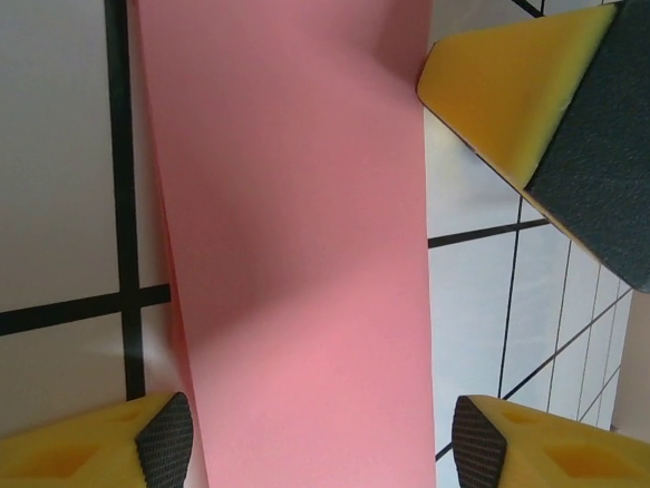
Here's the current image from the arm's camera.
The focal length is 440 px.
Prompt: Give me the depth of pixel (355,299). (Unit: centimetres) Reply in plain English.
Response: Estimated at 14 centimeters.

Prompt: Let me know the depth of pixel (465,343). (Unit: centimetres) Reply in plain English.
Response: Maybe 20 centimeters.

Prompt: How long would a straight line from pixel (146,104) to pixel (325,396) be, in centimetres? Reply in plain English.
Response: Just about 9 centimeters.

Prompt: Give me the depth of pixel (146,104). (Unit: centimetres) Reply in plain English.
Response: It's about 8 centimeters away.

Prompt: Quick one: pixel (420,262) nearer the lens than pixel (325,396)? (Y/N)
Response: N

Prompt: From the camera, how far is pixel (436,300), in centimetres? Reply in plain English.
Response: Looks like 18 centimeters.

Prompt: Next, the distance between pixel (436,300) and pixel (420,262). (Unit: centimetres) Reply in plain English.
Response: I'd say 2 centimeters.

